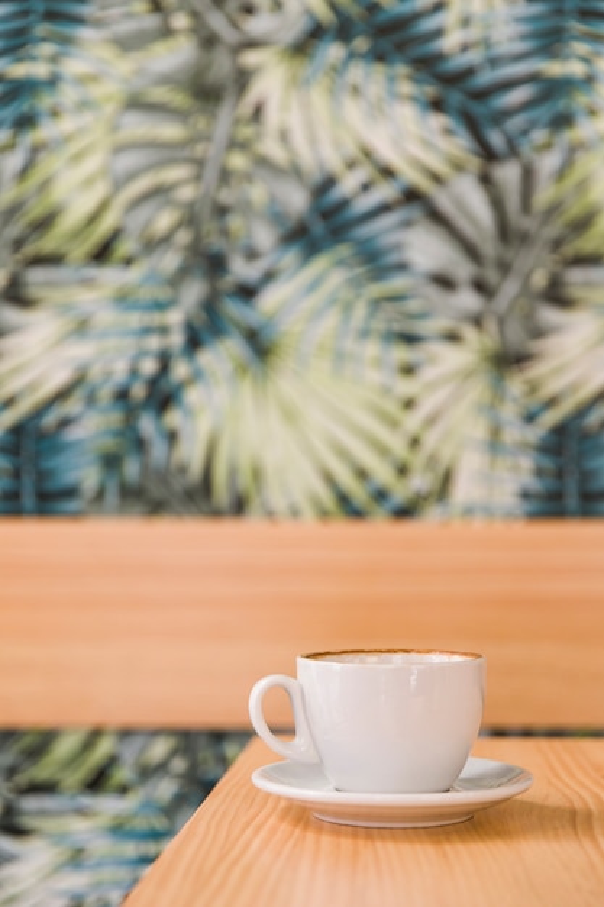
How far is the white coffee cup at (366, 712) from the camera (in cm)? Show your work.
Endpoints: (250, 718), (482, 718)
True size ~ 12.9 cm
Size in the image = 482 - 250 = 232 px
Focal length ~ 1190 px
Depth = focal length * true size / size in the image = 1190 * 12.9 / 232 = 66.2 cm
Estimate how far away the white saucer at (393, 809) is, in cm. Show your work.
Endpoints: (255, 786), (532, 781)
True size ~ 15.1 cm
Size in the image = sqrt((532 - 255)**2 + (786 - 781)**2) = 277 px
Depth = focal length * true size / size in the image = 1190 * 15.1 / 277 = 64.9 cm
